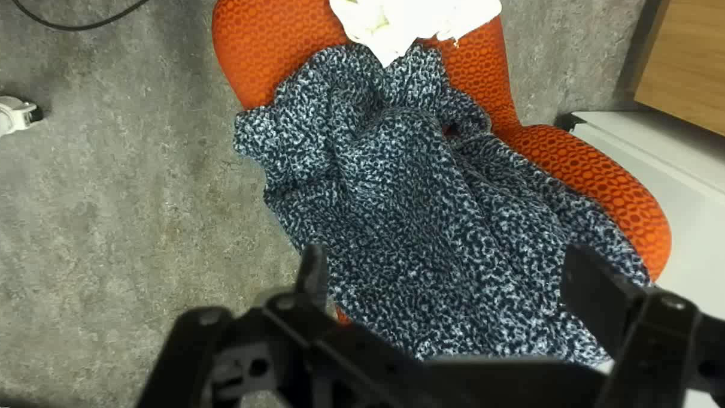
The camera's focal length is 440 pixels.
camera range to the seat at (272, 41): 77.2 cm
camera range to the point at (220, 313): 10.9 cm
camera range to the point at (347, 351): 9.0 cm
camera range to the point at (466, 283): 58.4 cm
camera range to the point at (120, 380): 172.0 cm
